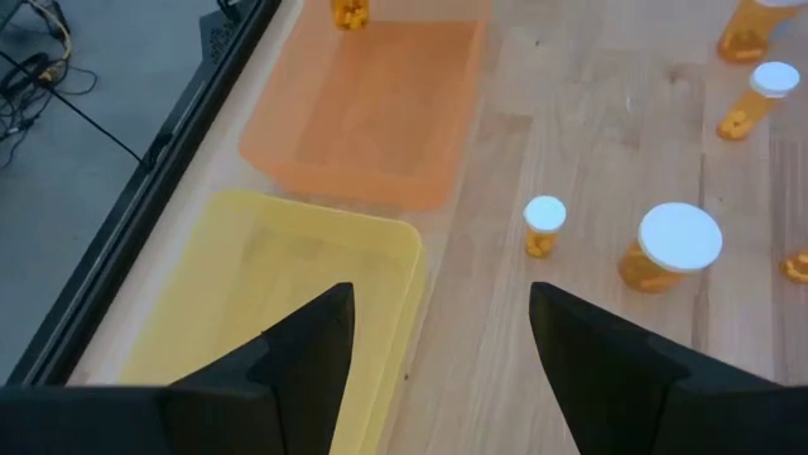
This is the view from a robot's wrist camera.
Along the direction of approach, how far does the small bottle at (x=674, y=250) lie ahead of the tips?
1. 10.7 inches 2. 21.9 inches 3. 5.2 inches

3.

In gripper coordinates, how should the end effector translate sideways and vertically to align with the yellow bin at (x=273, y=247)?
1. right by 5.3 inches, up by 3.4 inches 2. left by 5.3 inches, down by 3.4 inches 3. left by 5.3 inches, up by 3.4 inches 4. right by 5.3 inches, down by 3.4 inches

2.

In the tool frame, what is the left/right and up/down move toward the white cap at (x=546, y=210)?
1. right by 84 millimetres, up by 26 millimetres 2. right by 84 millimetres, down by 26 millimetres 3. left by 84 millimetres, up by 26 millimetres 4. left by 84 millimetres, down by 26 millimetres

2.

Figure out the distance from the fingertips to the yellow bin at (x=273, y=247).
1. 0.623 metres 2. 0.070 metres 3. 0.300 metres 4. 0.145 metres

3.

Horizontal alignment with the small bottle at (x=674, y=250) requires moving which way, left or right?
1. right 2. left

1.

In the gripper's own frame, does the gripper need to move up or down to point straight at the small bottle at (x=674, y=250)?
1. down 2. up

1.

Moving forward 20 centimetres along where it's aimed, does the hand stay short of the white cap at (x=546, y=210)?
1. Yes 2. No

2.

